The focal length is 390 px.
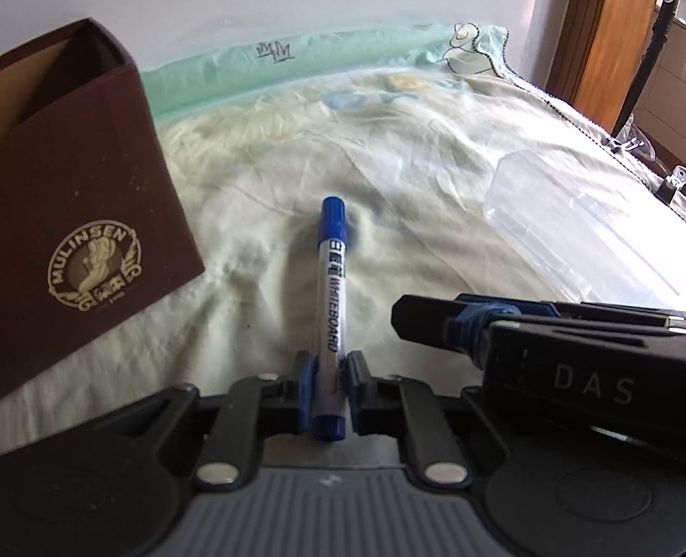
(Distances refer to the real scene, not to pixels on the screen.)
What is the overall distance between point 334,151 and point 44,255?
19.2cm

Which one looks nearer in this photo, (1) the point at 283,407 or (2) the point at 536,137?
(1) the point at 283,407

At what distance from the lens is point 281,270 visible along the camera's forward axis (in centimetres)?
19.8

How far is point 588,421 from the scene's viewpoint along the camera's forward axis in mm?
70

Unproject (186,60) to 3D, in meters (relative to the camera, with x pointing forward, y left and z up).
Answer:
(0.265, 0.128, 0.179)

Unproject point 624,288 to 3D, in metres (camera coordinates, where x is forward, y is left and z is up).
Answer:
(0.205, -0.183, -0.008)

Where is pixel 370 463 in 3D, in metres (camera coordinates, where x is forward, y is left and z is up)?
(0.142, -0.011, -0.074)

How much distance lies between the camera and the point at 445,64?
1.267 feet

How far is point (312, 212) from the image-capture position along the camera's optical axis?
0.743 ft

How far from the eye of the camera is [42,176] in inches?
3.66

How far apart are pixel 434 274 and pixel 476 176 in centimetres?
9.8

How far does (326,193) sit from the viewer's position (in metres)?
0.236

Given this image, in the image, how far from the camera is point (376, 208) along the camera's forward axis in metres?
0.232

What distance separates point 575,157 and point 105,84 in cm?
35.3

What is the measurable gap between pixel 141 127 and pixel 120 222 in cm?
3.8

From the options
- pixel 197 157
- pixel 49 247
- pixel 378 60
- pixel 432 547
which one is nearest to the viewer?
pixel 432 547

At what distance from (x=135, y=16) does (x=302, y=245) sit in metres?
0.233

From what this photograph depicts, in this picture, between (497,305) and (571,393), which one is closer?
(571,393)

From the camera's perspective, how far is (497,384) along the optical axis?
0.093 meters

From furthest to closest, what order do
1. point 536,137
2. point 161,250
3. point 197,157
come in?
point 536,137 > point 197,157 > point 161,250

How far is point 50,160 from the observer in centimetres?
9.3

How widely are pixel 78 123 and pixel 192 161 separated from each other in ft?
0.546

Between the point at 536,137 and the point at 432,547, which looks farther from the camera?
the point at 536,137
